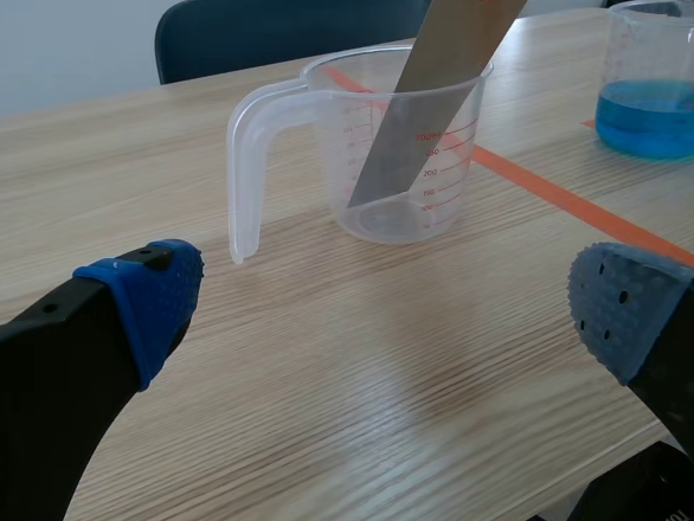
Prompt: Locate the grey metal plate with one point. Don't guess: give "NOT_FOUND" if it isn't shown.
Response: (432, 83)

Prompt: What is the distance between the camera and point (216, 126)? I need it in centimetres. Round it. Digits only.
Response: 45

